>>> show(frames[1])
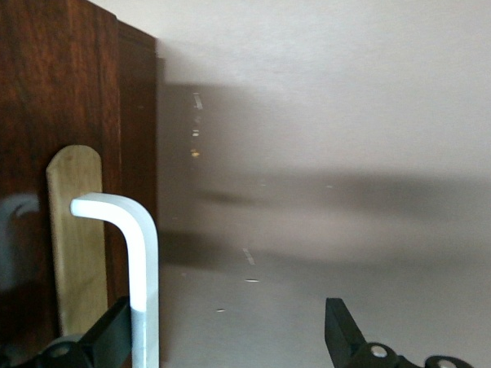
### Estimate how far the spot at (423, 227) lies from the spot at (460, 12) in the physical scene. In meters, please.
Roughly 0.156 m.

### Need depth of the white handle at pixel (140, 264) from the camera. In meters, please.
Roughly 0.136 m.

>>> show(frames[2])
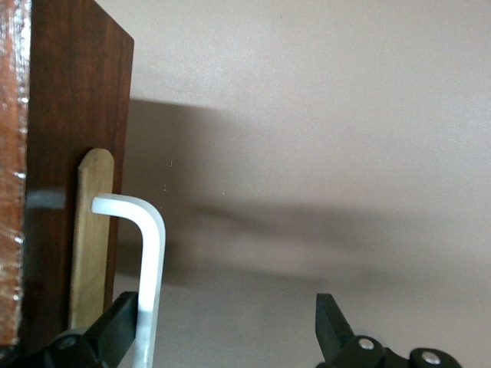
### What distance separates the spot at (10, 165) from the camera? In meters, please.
Roughly 0.100 m.

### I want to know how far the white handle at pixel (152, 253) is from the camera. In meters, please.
Roughly 0.137 m.

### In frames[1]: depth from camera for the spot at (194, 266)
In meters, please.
Roughly 0.303 m.

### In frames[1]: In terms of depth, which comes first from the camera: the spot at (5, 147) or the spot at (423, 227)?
The spot at (5, 147).

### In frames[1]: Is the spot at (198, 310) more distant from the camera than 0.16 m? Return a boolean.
True

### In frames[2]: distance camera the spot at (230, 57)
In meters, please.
Roughly 0.261 m.

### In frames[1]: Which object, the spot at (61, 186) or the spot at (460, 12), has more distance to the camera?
The spot at (460, 12).

